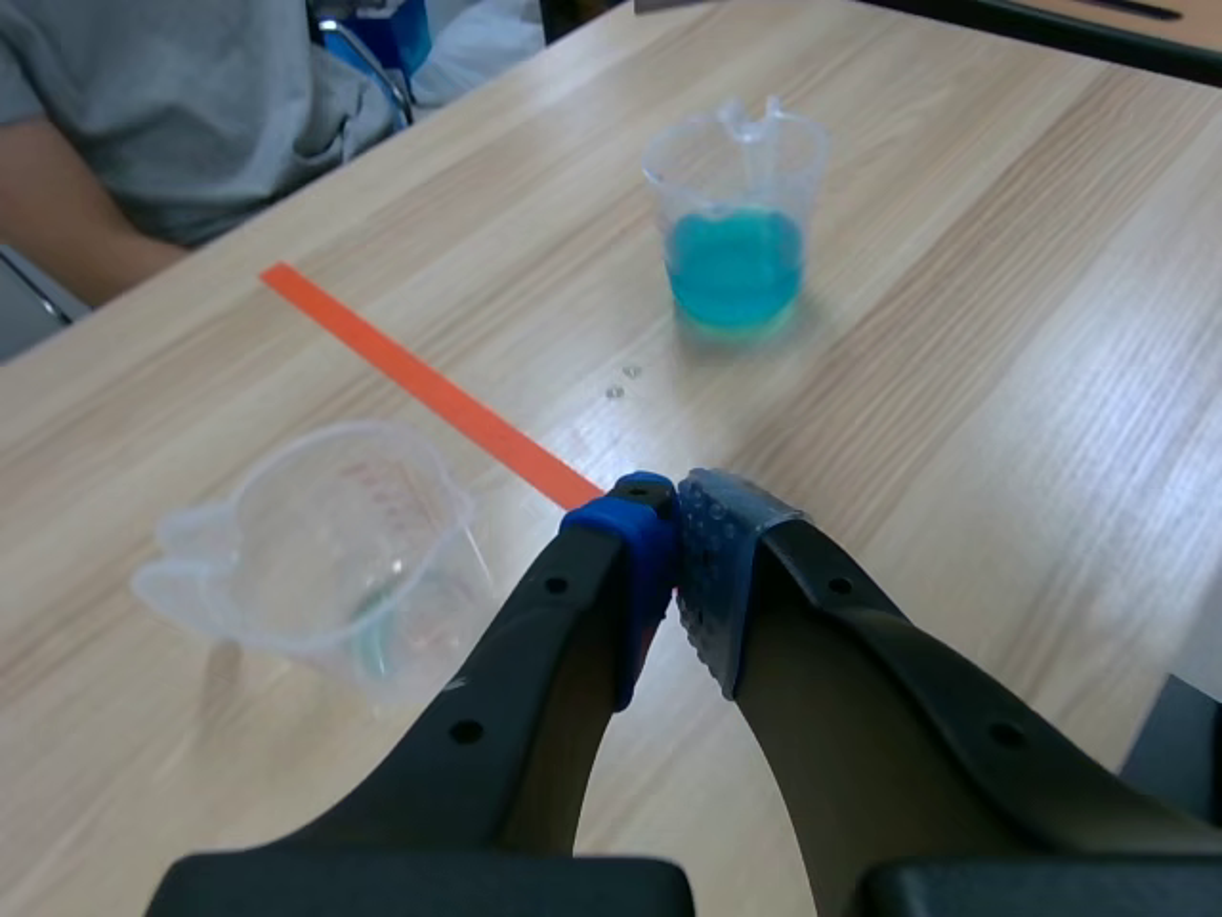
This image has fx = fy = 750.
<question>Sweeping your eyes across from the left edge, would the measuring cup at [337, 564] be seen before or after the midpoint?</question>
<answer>Before</answer>
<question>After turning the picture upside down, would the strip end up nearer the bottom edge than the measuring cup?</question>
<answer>Yes</answer>
